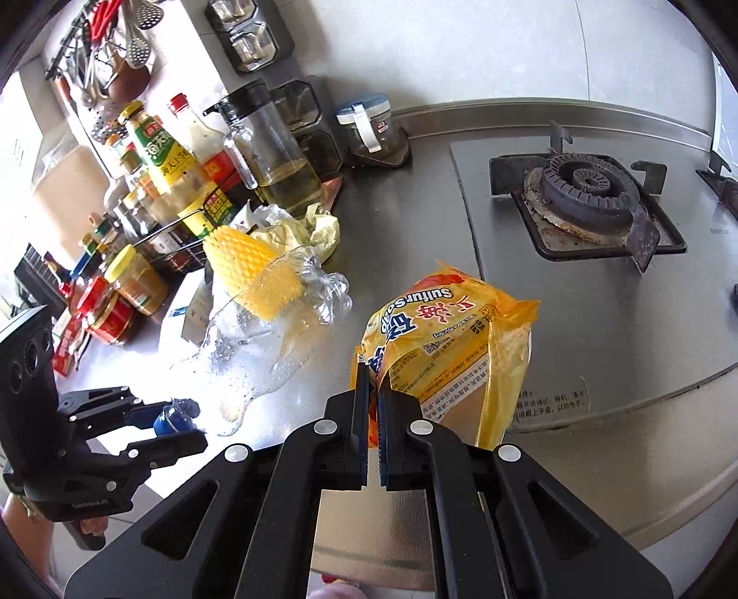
**Has the spot at (x=361, y=200) got more than 0.6 meters of space between it and the camera?**
no

**Looking at this photo, what's the depth of the spot at (x=296, y=239) (m)?**
0.257 meters

**Farther one, the spot at (x=190, y=297) or the spot at (x=199, y=220)?**
the spot at (x=199, y=220)

**Depth estimate for the spot at (x=220, y=100), please. Use m.**
0.232 meters

**Of the spot at (x=390, y=498) and the spot at (x=561, y=132), which has the smaller depth?**
the spot at (x=390, y=498)

